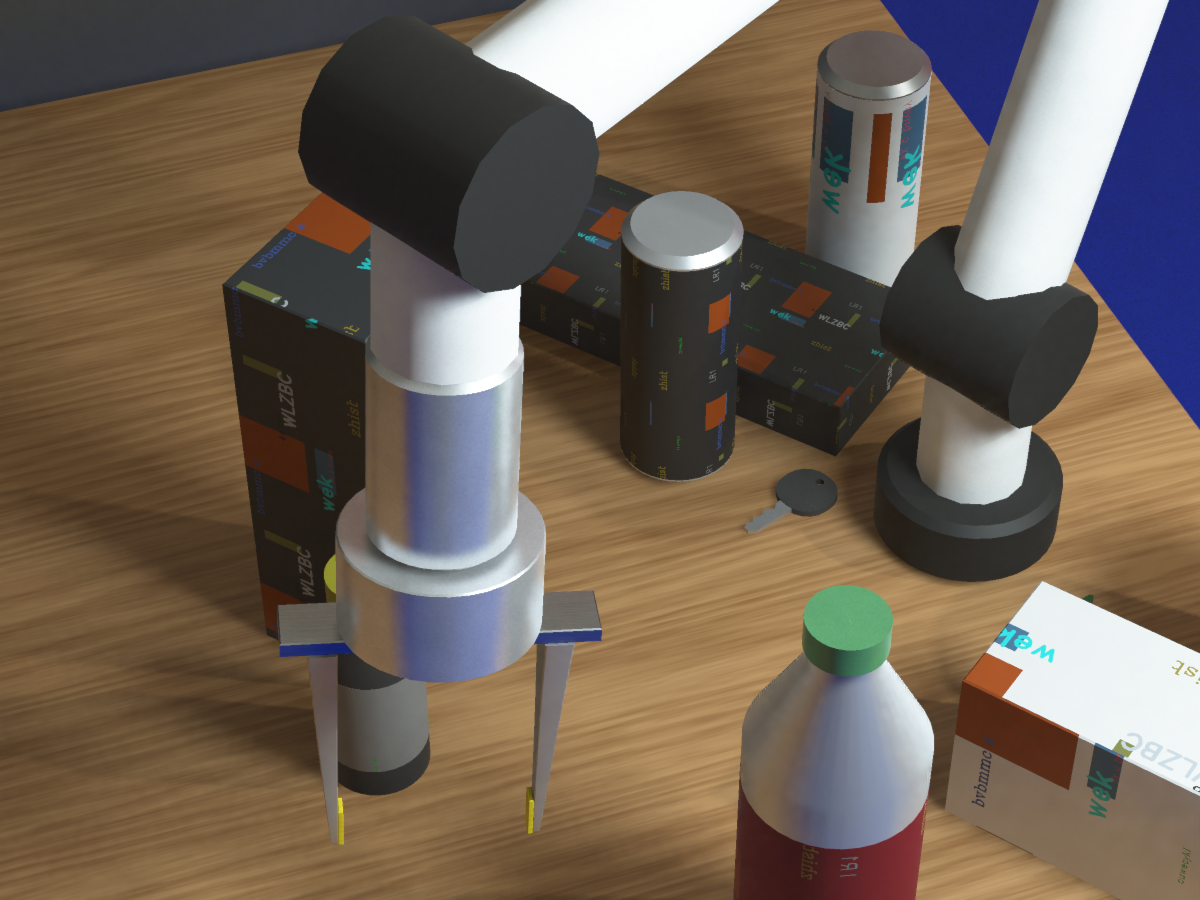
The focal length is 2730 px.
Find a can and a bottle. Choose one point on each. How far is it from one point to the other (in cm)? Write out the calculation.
Can: at (867, 153), depth ~ 127.3 cm
Bottle: at (834, 765), depth ~ 93.1 cm
Offset across the image ~ 25.0 cm
Depth offset = 127.3 - 93.1 = 34.2 cm
Total distance = sqrt(offset across the image**2 + depth offset**2) = sqrt(25.0**2 + 34.2**2) = 42.4 cm
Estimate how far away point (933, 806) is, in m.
1.12
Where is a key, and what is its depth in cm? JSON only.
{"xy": [798, 498], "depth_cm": 124.4}
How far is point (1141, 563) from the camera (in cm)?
121.8
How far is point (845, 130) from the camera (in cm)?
126.9
